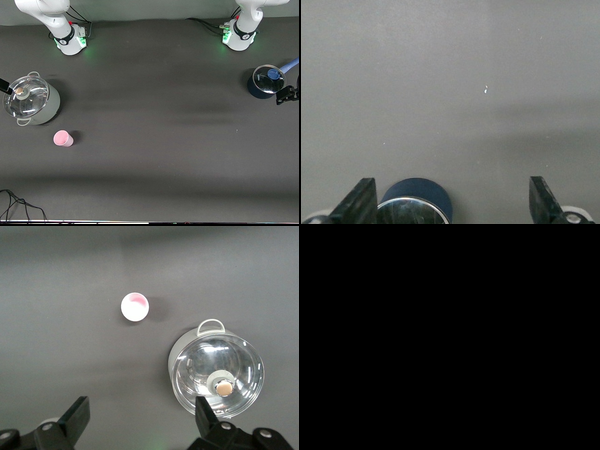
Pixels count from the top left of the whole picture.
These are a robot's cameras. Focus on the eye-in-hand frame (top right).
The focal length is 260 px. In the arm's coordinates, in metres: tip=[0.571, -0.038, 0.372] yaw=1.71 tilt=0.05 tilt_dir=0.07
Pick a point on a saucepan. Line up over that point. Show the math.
Saucepan: pixel (416, 213)
Spot straight below the gripper: (466, 100)
Gap right in the picture ≈ -0.098 m
Gap up in the picture ≈ -0.208 m
Picture right, in the arm's axes = (cos(yaw), sin(yaw)) = (cos(1.71), sin(1.71)) = (-0.139, 0.990)
Picture up, in the arm's axes = (-sin(yaw), cos(yaw)) = (-0.990, -0.139)
Move = gap right · picture right + gap up · picture up = -0.098 · (-0.139, 0.990) + (-0.208) · (-0.990, -0.139) = (0.220, -0.068) m
New position = tip + move = (0.571, -0.038) + (0.220, -0.068) = (0.791, -0.106) m
Distance to move = √(0.220² + (-0.068)²) = 0.230 m
Lined up before the move (within 0.02 m)? 0.230 ≥ 0.02, so no
